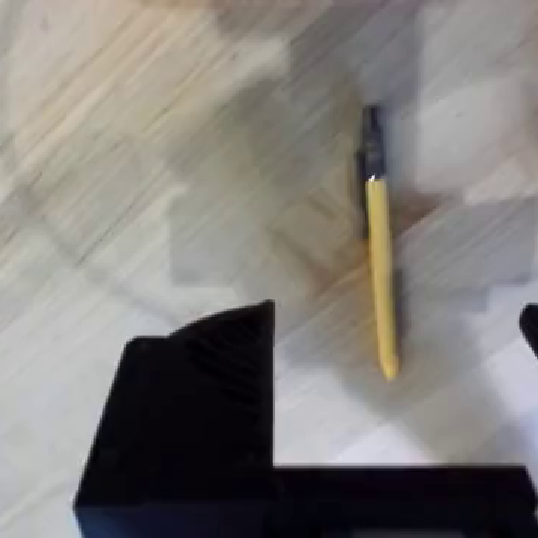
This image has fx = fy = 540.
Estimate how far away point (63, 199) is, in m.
0.266
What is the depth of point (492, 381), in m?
0.311
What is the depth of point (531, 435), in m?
0.325
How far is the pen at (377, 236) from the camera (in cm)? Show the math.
True size ≈ 14.5 cm
Endpoints: (365, 107), (392, 379)
Apparent size = √((392 − 365)² + (379 − 107)²) = 273 px
Depth = focal length × true size ÷ apparent size = 540 × 14.5 ÷ 273 = 28.7 cm
